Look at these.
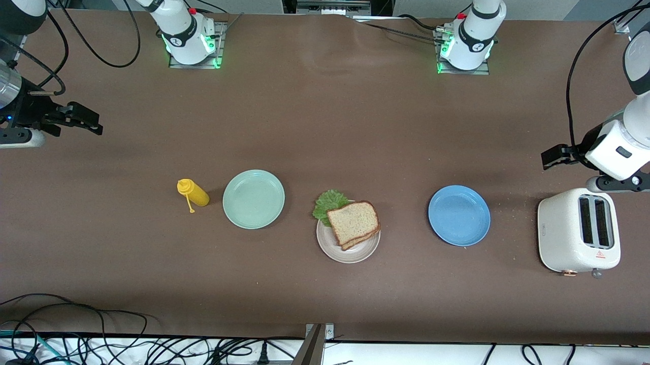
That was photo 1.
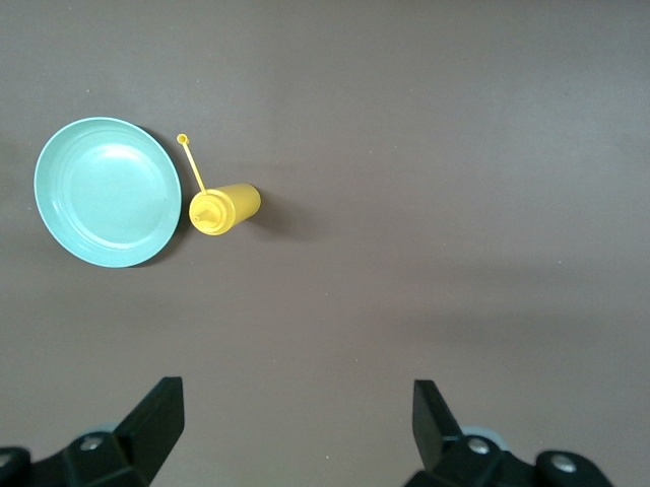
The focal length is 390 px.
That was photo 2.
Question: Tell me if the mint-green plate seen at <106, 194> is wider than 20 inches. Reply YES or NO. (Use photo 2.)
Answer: NO

